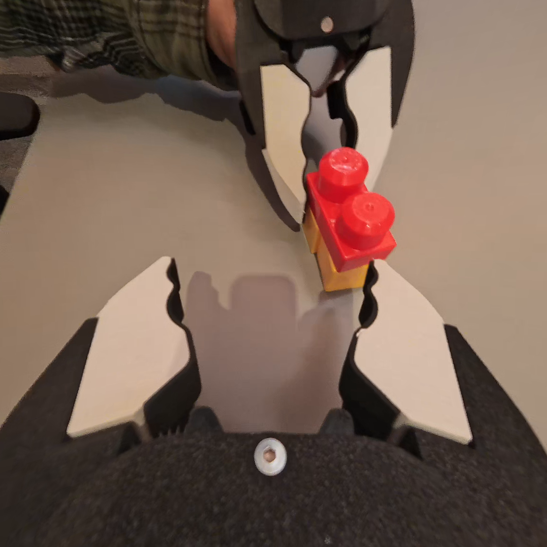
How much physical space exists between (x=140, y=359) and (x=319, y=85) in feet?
0.663

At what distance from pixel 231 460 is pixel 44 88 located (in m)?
2.039

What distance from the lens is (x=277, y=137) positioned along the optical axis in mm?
158

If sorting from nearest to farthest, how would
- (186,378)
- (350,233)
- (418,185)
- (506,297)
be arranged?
(186,378)
(350,233)
(506,297)
(418,185)

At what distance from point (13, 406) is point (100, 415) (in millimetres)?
189

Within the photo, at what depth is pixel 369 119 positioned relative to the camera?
6.24 inches

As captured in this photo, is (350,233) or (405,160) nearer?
(350,233)

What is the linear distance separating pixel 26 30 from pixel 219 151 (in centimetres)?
16.3

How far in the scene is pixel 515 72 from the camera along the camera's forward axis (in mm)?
270

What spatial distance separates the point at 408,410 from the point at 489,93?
343mm

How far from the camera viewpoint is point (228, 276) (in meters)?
0.204

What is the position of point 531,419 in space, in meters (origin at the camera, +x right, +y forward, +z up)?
(0.160, 0.164, -0.090)

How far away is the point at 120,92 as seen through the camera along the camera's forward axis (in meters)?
0.279

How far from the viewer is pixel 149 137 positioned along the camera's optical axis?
0.841 feet

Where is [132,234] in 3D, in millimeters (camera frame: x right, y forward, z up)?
(-118, 220, 33)

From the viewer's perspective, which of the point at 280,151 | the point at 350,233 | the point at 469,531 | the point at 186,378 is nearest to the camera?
the point at 469,531

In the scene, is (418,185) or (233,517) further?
(418,185)

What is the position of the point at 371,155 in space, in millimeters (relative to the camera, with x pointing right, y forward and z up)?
(62, 167, 75)

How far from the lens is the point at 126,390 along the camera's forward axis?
0.064 m

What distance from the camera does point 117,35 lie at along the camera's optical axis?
0.672ft

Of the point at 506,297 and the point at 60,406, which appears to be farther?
the point at 506,297

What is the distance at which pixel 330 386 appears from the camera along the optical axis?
0.174 m

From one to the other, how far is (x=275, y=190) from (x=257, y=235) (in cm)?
4.6
